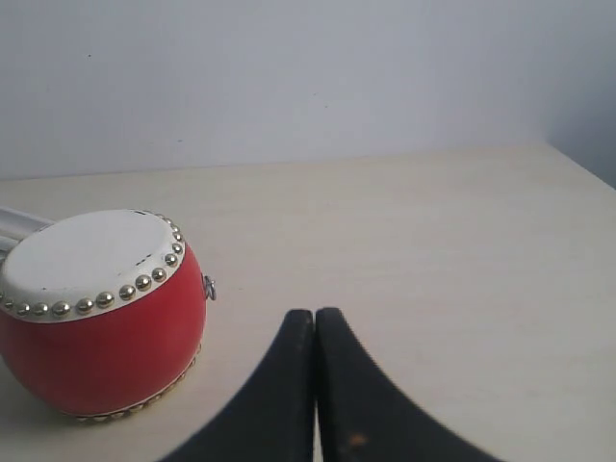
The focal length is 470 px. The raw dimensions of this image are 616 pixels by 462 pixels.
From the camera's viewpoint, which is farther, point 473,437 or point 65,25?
point 65,25

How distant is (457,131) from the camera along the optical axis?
27.71 inches

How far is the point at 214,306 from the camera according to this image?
428mm

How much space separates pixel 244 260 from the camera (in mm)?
489

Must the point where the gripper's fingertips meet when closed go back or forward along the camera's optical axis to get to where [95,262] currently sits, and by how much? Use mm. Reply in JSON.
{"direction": "forward", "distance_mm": 187}

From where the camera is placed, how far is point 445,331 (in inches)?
15.60

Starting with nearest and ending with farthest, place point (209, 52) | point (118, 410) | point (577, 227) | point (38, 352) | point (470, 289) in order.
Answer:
point (38, 352), point (118, 410), point (470, 289), point (577, 227), point (209, 52)

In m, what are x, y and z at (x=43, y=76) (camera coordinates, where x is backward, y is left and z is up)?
(-0.617, 0.338, 0.174)

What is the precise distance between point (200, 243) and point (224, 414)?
0.46m

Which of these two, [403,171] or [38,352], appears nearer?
[38,352]

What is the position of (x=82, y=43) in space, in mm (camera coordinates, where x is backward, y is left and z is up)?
(-600, 280, 210)

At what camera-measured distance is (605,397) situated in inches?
13.31

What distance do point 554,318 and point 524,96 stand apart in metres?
0.39

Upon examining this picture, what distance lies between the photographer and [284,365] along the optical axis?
0.291 feet

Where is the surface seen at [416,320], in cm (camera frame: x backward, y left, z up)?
(-40.7, -9.4, -9.4)

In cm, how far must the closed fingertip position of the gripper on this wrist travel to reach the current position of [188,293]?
22.7

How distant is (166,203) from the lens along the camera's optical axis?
1.959 ft

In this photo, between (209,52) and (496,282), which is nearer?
(496,282)

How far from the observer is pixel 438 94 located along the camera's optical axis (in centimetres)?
66.9

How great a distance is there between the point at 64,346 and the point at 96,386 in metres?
0.04

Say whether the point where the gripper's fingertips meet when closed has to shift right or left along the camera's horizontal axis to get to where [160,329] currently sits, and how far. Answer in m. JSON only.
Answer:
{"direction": "left", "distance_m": 0.097}

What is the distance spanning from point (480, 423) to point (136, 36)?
1.850ft

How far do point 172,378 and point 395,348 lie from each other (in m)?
0.17

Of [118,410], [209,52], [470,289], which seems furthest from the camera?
[209,52]

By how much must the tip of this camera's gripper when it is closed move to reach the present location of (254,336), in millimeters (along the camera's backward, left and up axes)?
(-275, 44, -71)

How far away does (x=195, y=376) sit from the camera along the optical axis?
36.1 centimetres

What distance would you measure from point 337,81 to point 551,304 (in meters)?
0.39
